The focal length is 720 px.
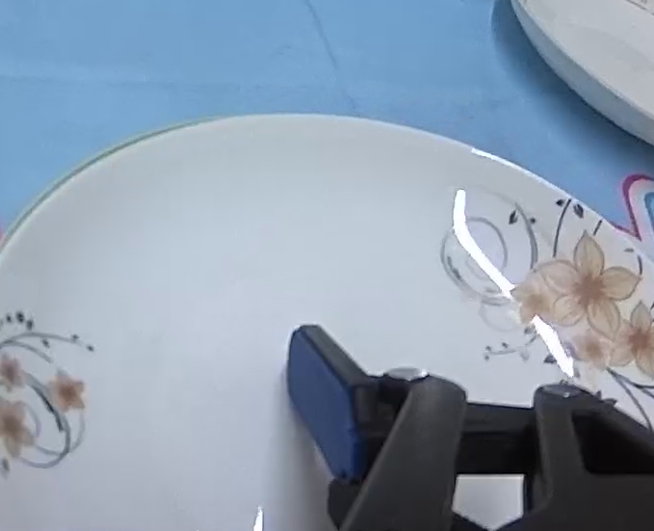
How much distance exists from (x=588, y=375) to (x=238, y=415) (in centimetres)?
9.5

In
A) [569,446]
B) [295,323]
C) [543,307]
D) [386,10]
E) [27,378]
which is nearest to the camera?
[569,446]

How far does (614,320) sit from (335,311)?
0.257 feet

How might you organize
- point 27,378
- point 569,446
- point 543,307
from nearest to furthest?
1. point 569,446
2. point 27,378
3. point 543,307

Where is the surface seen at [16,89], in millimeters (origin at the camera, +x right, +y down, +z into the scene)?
(-106, -60, 226)

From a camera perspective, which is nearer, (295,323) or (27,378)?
(27,378)

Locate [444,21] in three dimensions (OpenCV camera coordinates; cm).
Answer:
(6.0, -11.6, 33.4)

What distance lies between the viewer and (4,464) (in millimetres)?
114

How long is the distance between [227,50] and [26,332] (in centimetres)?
17.1

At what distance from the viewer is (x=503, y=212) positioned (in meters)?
0.20

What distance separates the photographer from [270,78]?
0.27 metres

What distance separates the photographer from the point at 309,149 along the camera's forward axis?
0.19m

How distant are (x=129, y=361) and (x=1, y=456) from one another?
0.134 feet

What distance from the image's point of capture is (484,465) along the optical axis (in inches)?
4.22

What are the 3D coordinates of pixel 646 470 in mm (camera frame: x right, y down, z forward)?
(43, 28, 86)

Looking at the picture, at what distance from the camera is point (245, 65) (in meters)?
0.27

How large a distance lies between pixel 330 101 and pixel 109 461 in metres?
0.17

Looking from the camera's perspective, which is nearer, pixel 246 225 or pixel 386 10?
pixel 246 225

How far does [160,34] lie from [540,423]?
0.23 meters

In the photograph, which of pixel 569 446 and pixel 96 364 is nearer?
pixel 569 446

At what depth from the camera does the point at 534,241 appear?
0.20 m

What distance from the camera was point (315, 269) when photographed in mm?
180

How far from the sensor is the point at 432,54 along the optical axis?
1.023 ft
